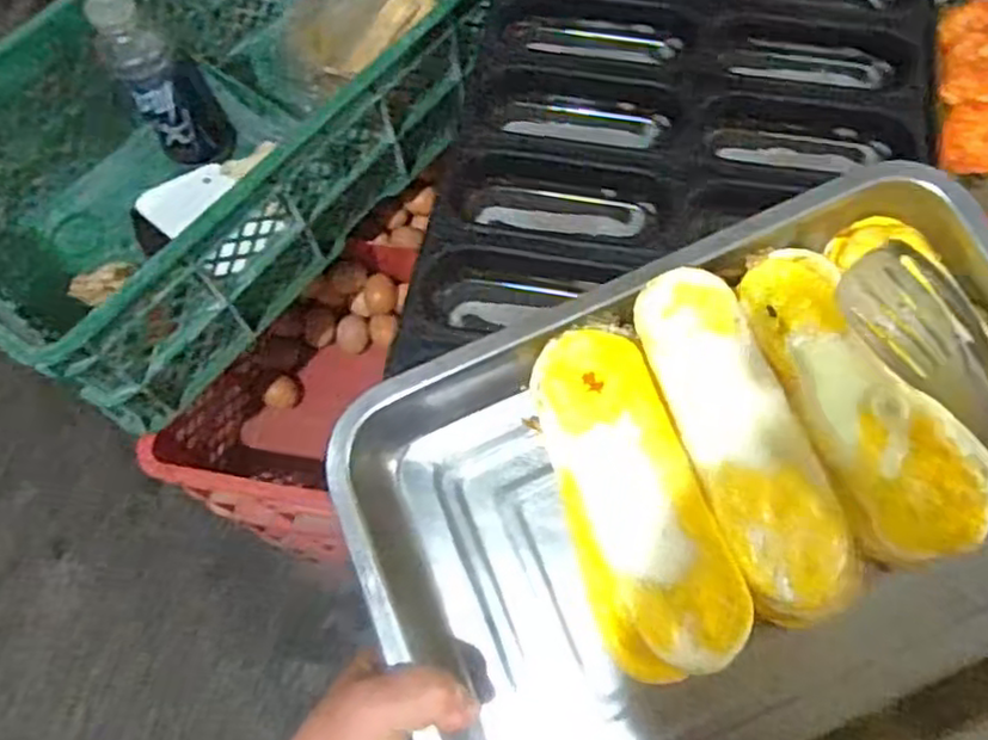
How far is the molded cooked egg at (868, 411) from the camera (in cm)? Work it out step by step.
Edge pixels: (791, 250), (944, 558)
True size ≈ 15.9 cm
Size in pixels = √((944 − 791)² + (558 − 250)²) = 344 px
Focal length ≈ 810 px
Depth = focal length × true size / size in pixels = 810 × 15.9 / 344 = 37.4 cm
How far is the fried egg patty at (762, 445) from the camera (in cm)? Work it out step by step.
Edge pixels: (669, 271), (827, 616)
True size ≈ 17.1 cm
Size in pixels = √((827 − 669)² + (616 − 271)²) = 379 px
Depth = focal length × true size / size in pixels = 810 × 17.1 / 379 = 36.5 cm
